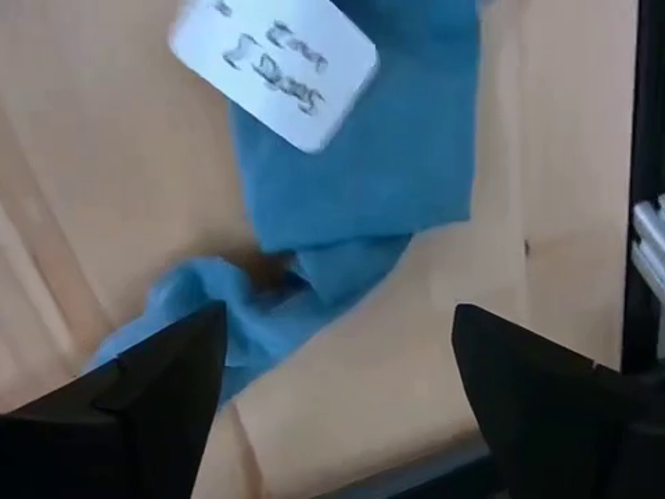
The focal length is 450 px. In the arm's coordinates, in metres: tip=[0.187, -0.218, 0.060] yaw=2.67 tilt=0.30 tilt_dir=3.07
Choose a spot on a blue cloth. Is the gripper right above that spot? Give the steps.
Blue cloth: at (342, 201)
Going straight down, the gripper lands at: (298, 283)
Error right in the image ≈ 0.015 m
Error up in the image ≈ 0.027 m
Image right, in the arm's axes = (cos(yaw), sin(yaw)) = (cos(2.67), sin(2.67)) = (-0.891, 0.454)
Image up, in the arm's axes = (-sin(yaw), cos(yaw)) = (-0.454, -0.891)
Move = error right × image right + error up × image up = 0.015 × (-0.891, 0.454) + 0.027 × (-0.454, -0.891) = (-0.026, -0.017) m
New position = tip + move = (0.187, -0.218) + (-0.026, -0.017) = (0.161, -0.235) m
Distance to move = √((-0.026)² + (-0.017)²) = 0.031 m
Lined up (within 0.02 m)? 0.031 ≥ 0.02, so no
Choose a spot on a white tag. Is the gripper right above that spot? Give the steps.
White tag: at (280, 53)
Going straight down, the gripper lands at: (298, 283)
Error right in the image ≈ -0.005 m
Error up in the image ≈ 0.070 m
Image right, in the arm's axes = (cos(yaw), sin(yaw)) = (cos(2.67), sin(2.67)) = (-0.891, 0.454)
Image up, in the arm's axes = (-sin(yaw), cos(yaw)) = (-0.454, -0.891)
Move = error right × image right + error up × image up = -0.005 × (-0.891, 0.454) + 0.070 × (-0.454, -0.891) = (-0.027, -0.065) m
New position = tip + move = (0.187, -0.218) + (-0.027, -0.065) = (0.160, -0.283) m
Distance to move = √((-0.027)² + (-0.065)²) = 0.070 m
Lined up (within 0.02 m)? 0.070 ≥ 0.02, so no
